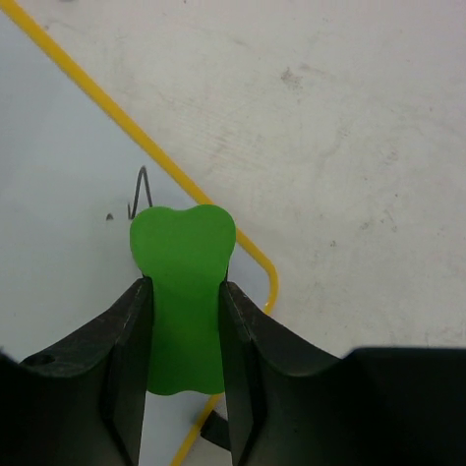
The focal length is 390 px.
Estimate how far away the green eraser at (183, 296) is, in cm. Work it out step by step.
True size ≈ 6.6 cm
Edge pixels: (182, 211), (186, 390)
Size in the image = √((186 − 182)² + (390 − 211)²) = 179 px
Depth = focal length × true size ÷ size in the image = 390 × 6.6 ÷ 179 = 14.4 cm
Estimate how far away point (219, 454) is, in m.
0.22
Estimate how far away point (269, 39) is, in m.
0.30
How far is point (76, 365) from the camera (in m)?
0.07
